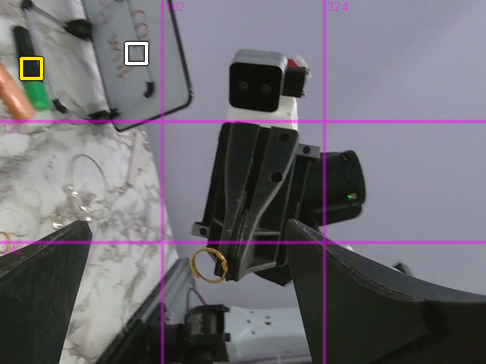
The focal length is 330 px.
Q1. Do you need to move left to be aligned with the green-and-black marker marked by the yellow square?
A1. yes

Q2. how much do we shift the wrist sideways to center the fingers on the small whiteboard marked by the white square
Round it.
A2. 9 cm left

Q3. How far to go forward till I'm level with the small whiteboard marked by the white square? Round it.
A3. 39 cm

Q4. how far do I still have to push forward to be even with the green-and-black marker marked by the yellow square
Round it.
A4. 30 cm

